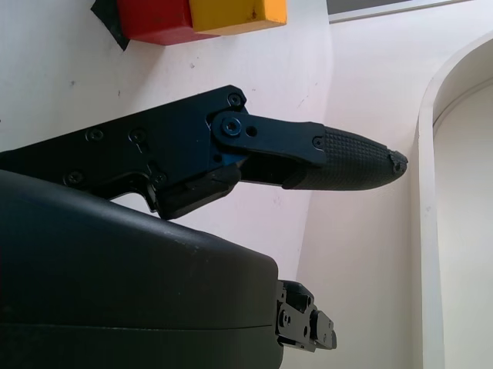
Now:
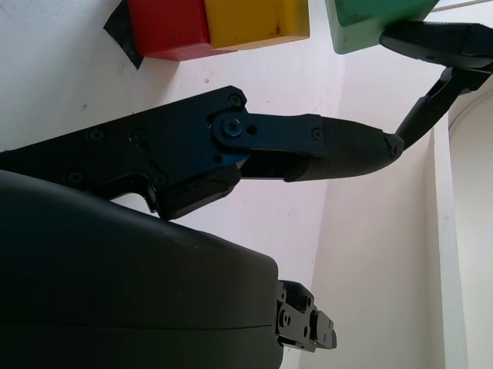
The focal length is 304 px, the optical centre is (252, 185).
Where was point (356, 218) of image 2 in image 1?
[343, 210]
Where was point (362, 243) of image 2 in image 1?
[348, 234]
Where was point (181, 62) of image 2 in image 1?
[167, 46]
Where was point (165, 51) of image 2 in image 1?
[150, 34]
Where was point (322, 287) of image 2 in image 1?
[309, 276]
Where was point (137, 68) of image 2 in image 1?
[123, 50]
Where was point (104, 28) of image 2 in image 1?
[91, 9]
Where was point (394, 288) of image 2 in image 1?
[378, 277]
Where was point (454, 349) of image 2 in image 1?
[431, 332]
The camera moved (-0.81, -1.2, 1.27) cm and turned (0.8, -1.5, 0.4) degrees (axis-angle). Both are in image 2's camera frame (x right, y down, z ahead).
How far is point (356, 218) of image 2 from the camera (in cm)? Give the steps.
In image 1: (343, 210)
Lens distortion: small
Corrected for the turn = (343, 210) rotated by (-0.8, 1.5, -0.4) degrees = (352, 214)
Parallax in x = 352 - 356 = -4 px, too small to triangulate
Estimated depth ≈ 88.5 cm
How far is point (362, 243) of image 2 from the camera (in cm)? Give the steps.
In image 1: (348, 234)
Lens distortion: small
Corrected for the turn = (348, 234) rotated by (-0.8, 1.5, -0.4) degrees = (357, 238)
Parallax in x = 357 - 362 = -5 px, too small to triangulate
Estimated depth ≈ 84.1 cm
